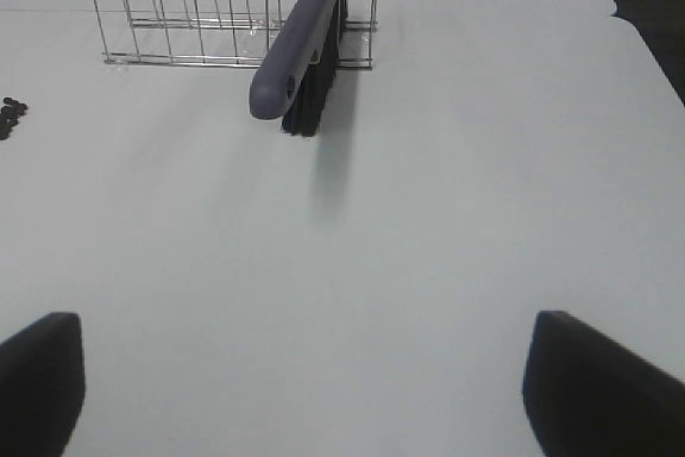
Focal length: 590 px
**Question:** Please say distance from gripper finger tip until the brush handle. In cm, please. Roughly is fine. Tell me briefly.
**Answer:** The gap is 30 centimeters.

